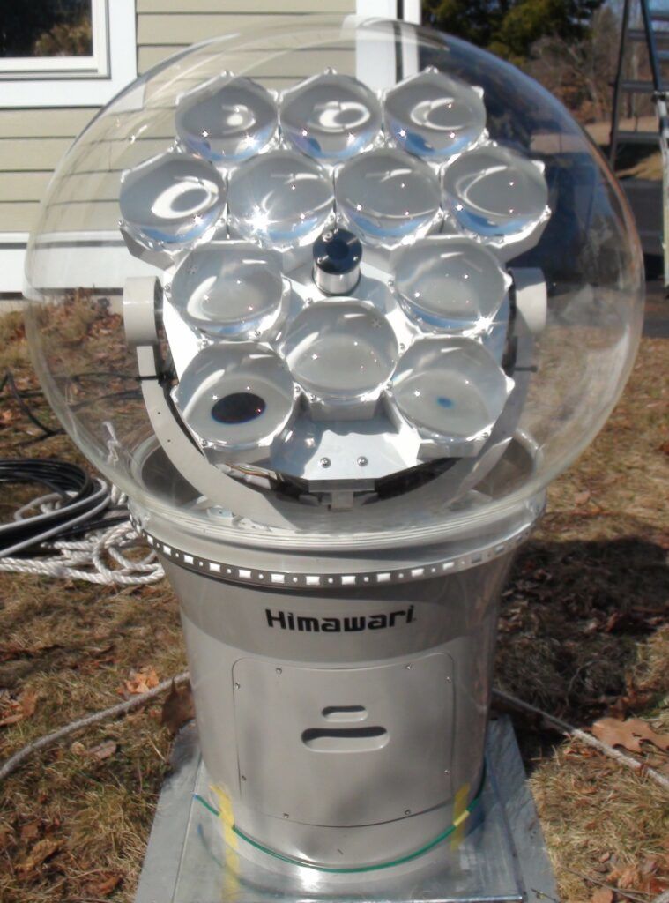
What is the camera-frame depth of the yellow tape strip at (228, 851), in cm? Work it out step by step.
Opposite edges: (222, 789), (234, 902)
Physical span across the view ≈ 27.5 cm
Apparent span = √((234 − 222)² + (902 − 789)²) = 114 px
Focal length ≈ 910 px
Distance = focal length × physical span ÷ apparent span = 910 × 27.5 ÷ 114 = 219.5 cm
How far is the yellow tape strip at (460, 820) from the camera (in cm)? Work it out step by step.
Opposite edges: (463, 785), (458, 845)
Physical span across the view ≈ 14.5 cm
Apparent span = √((463 − 458)² + (845 − 785)²) = 60 px
Distance = focal length × physical span ÷ apparent span = 910 × 14.5 ÷ 60 = 219.9 cm
